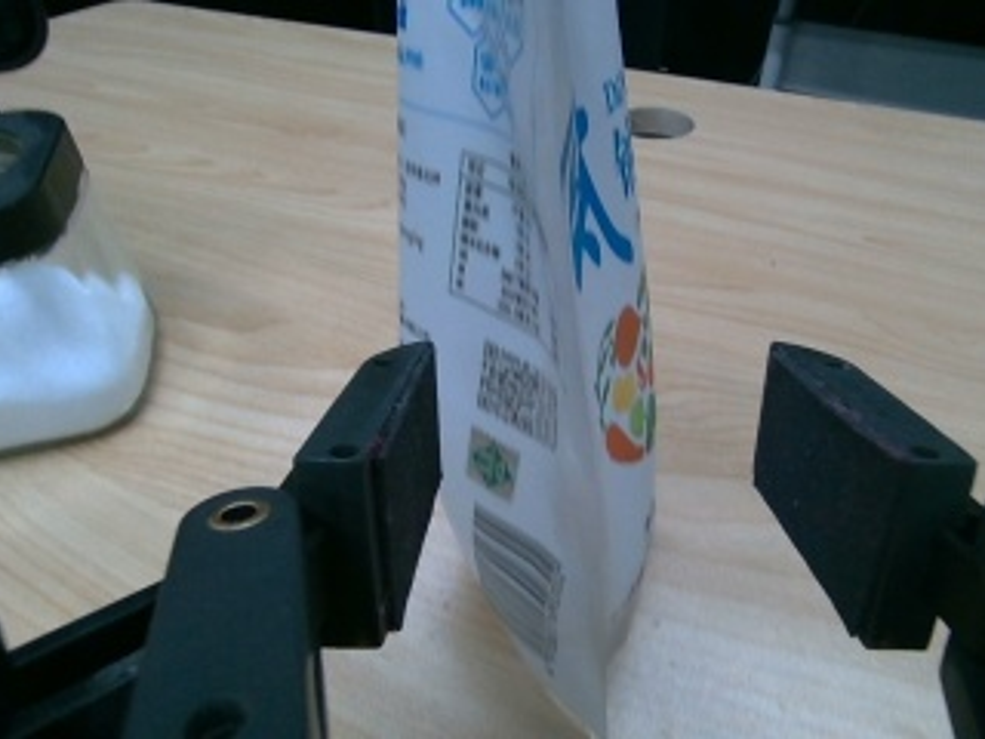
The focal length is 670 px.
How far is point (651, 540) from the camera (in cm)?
18.7
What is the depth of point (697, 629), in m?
0.167
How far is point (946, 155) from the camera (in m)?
0.368
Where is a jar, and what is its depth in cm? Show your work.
Location: (20, 312)
Edges: (23, 115), (23, 444)
Span in the image = 444 - 115 = 329 px
Physical span: about 10.0 cm
Distance = focal length * physical span / span in the image = 670 * 10.0 / 329 = 20.4 cm
